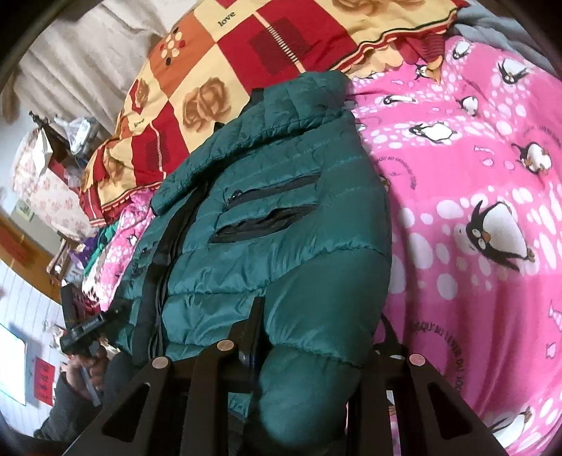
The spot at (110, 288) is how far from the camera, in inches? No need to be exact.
Maybe 21 inches.
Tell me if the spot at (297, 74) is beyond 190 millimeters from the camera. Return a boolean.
True
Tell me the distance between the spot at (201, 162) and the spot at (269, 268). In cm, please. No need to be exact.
26 centimeters or so.
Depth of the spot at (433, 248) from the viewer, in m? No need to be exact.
Roughly 0.11 meters.
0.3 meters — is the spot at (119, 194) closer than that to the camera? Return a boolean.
False
